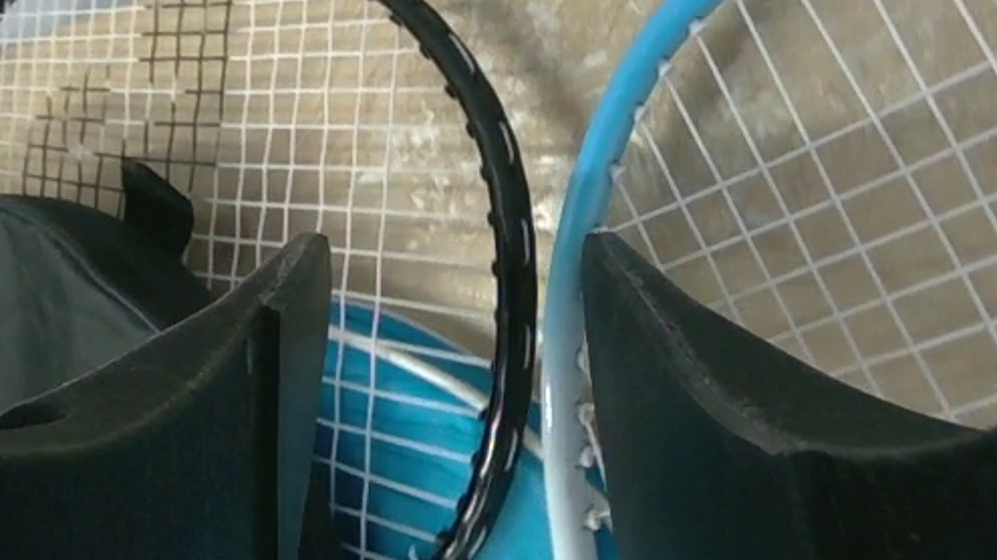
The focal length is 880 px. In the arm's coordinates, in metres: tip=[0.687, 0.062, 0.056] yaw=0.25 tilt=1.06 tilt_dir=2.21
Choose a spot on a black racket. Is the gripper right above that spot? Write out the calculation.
Black racket: pixel (196, 43)
Going straight down, the gripper lands at: (505, 244)
Offset right in the picture ≈ -0.106 m
Offset up in the picture ≈ 0.051 m
Picture right, in the arm's axes = (cos(yaw), sin(yaw)) = (cos(0.25), sin(0.25)) = (0.969, 0.247)
Picture up, in the arm's axes = (-sin(yaw), cos(yaw)) = (-0.247, 0.969)
Move = offset right × picture right + offset up × picture up = -0.106 × (0.969, 0.247) + 0.051 × (-0.247, 0.969) = (-0.115, 0.023) m
Target = tip + move = (0.687, 0.062) + (-0.115, 0.023) = (0.572, 0.085) m
Distance to move = √((-0.115)² + 0.023²) = 0.117 m
Lined up (within 0.02 m)? 0.117 ≥ 0.02, so no
